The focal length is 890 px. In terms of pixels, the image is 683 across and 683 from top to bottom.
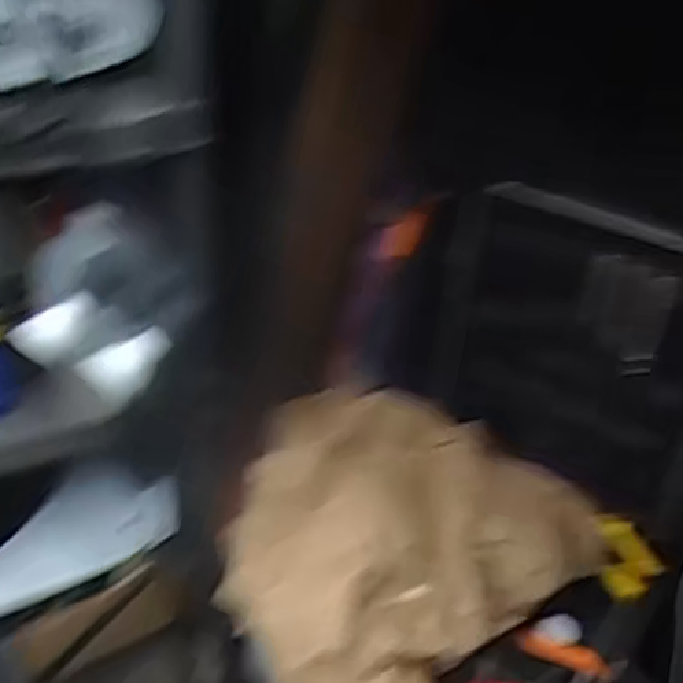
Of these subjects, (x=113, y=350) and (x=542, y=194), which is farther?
(x=542, y=194)

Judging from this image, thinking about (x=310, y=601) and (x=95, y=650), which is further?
(x=95, y=650)

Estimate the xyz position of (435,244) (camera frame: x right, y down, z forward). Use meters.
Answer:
(0.132, -0.136, 1.249)

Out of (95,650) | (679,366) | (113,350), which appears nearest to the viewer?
(113,350)

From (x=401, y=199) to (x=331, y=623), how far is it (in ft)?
1.746

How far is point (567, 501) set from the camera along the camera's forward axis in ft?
3.990

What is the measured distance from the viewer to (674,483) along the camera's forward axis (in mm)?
1204

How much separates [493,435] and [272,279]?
380 mm

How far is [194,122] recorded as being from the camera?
993 mm

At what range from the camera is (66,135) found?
0.943 m

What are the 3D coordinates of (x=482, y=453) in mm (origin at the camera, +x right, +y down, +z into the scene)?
(191, 151, 1224)

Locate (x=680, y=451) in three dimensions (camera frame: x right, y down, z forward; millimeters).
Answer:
(447, 145, 1196)

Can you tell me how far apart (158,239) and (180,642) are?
2.032ft

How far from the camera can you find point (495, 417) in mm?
1278

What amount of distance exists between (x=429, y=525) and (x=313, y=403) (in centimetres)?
22.8

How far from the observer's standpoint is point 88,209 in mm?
1062

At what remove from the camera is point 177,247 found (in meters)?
1.152

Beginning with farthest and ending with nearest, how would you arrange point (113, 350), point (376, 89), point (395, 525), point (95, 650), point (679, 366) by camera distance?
1. point (95, 650)
2. point (679, 366)
3. point (395, 525)
4. point (376, 89)
5. point (113, 350)

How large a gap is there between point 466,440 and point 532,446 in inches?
4.28

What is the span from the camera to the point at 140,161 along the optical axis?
0.974 m

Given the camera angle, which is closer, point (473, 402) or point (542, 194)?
point (542, 194)

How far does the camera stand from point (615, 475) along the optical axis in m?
1.228

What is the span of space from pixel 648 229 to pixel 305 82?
46.2cm
